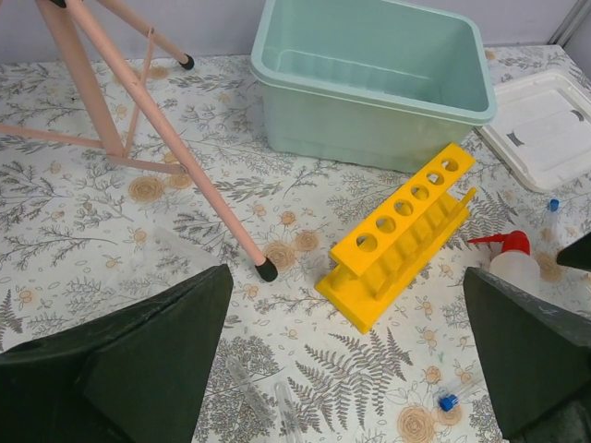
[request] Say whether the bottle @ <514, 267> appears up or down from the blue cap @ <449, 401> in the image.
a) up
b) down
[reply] a) up
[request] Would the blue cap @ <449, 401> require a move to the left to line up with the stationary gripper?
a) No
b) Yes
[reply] b) Yes
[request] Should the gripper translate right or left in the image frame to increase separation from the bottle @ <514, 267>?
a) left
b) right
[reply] a) left
